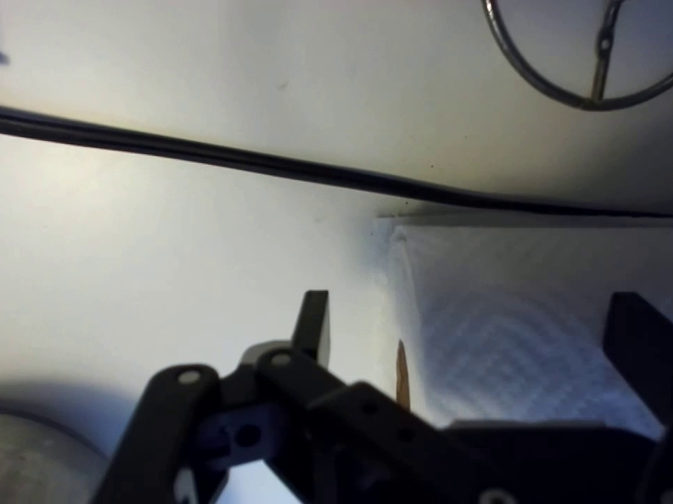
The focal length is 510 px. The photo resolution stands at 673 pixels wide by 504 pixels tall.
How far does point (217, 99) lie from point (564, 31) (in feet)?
0.482

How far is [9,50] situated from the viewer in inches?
7.60

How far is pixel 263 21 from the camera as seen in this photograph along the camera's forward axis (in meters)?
0.198

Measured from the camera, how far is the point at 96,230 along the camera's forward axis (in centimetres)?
21.5

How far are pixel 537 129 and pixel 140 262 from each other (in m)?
0.182

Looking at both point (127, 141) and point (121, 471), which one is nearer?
point (121, 471)

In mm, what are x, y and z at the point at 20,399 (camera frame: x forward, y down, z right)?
(232, 64, -136)

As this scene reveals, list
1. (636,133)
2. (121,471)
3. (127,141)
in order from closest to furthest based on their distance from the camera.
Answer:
1. (121,471)
2. (127,141)
3. (636,133)

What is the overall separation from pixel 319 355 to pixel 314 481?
3.7 cm

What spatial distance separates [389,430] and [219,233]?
15.2cm

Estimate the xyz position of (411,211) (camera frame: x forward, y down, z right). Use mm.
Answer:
(230, -19, 34)

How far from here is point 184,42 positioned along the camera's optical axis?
0.198 metres

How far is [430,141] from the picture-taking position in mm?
222

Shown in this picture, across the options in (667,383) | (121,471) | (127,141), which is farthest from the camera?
(127,141)

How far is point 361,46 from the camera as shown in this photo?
20.5 centimetres

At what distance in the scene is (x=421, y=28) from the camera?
0.676 ft

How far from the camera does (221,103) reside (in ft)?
0.677

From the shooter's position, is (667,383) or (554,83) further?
(554,83)

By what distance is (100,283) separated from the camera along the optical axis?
0.728 ft

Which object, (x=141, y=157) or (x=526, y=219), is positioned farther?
(x=526, y=219)

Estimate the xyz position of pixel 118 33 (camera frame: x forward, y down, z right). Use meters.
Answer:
(0.195, -0.080, -0.079)

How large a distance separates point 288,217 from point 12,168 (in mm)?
105
